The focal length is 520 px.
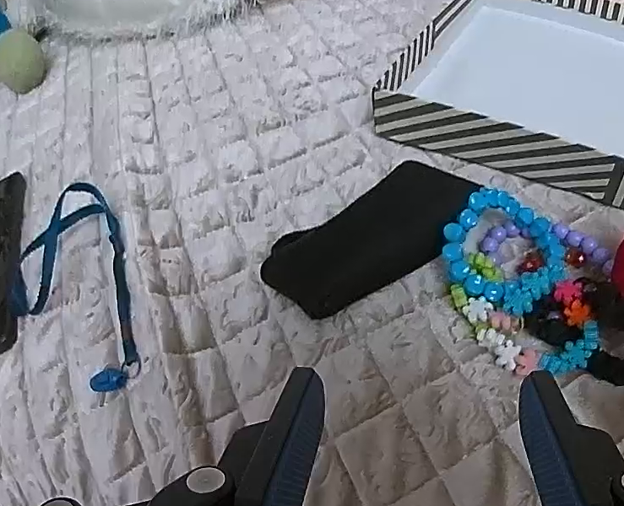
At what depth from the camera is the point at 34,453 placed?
223mm

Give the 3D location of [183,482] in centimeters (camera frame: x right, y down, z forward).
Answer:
(-2.3, 3.7, 7.9)

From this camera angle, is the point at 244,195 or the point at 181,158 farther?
the point at 181,158

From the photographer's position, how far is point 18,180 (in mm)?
350

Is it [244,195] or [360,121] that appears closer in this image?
[244,195]

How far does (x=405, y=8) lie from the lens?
18.04 inches

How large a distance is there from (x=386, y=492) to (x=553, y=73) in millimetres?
320

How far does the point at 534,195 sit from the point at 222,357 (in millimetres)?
188

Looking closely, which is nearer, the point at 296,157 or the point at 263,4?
the point at 296,157

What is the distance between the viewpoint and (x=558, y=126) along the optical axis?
30.6 centimetres

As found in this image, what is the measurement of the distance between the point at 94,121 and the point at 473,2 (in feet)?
1.096

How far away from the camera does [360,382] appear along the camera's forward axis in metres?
0.215

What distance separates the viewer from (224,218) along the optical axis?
0.973ft

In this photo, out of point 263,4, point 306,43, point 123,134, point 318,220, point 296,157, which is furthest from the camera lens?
point 263,4

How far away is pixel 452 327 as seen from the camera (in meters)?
0.226

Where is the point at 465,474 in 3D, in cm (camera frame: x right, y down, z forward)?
(5.7, 8.6, 18.2)

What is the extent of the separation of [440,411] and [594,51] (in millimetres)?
334

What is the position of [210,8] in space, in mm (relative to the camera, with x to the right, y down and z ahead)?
(-104, -228, 451)

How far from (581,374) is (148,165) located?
286mm

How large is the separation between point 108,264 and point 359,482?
0.184 metres

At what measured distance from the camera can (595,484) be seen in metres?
0.069

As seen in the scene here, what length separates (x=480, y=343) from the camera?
21.6cm

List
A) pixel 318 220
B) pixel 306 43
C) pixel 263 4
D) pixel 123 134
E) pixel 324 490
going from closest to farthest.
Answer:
1. pixel 324 490
2. pixel 318 220
3. pixel 123 134
4. pixel 306 43
5. pixel 263 4
